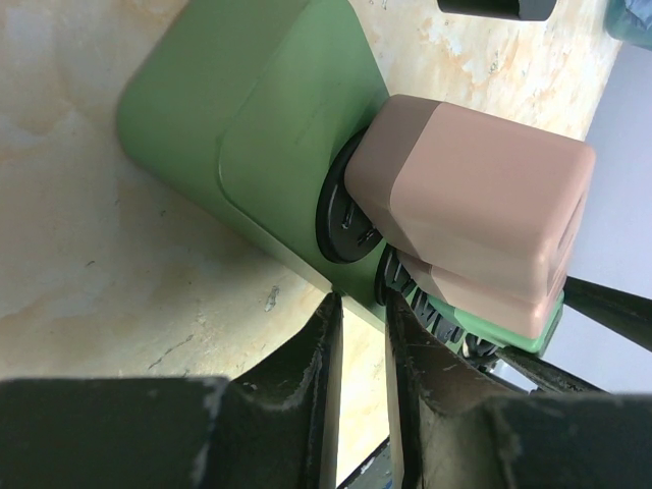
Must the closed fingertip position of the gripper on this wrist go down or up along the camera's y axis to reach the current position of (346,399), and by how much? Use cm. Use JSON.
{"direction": "down", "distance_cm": 6.4}

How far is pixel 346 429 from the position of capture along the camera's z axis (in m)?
0.253

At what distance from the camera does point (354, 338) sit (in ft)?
0.699

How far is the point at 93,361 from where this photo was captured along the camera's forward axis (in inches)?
4.10

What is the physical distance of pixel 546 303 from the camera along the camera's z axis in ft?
0.371

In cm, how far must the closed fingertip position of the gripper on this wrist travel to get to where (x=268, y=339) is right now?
3.6

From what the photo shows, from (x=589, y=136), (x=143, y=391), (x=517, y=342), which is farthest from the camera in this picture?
(x=589, y=136)

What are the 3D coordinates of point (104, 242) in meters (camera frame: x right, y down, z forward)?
(-0.046, 0.000, 0.095)

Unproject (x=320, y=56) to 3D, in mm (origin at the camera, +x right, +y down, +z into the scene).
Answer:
(-1, -35, 82)

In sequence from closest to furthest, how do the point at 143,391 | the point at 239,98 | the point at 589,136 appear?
the point at 143,391 → the point at 239,98 → the point at 589,136

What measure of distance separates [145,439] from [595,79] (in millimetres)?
594

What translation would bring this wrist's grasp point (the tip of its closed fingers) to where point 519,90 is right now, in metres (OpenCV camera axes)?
(0.112, -0.119, 0.125)

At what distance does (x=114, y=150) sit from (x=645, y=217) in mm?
740

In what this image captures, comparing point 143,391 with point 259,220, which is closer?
point 143,391

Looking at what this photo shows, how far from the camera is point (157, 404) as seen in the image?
1.33 inches

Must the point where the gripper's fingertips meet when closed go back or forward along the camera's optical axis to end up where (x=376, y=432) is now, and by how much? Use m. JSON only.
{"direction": "forward", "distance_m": 0.153}

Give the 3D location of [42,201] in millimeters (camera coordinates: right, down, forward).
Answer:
(-51, -8, 83)

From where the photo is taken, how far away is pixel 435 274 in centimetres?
12.9

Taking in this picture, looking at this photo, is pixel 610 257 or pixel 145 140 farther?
pixel 610 257

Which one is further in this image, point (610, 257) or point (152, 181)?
point (610, 257)

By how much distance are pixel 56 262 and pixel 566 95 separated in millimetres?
432

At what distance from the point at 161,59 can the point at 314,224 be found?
0.045 meters

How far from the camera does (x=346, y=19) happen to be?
8.4cm

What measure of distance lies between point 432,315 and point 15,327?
0.147m

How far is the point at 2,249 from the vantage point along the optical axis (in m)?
0.081

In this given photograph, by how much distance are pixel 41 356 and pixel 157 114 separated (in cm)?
5.5

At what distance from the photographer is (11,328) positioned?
8.7 centimetres
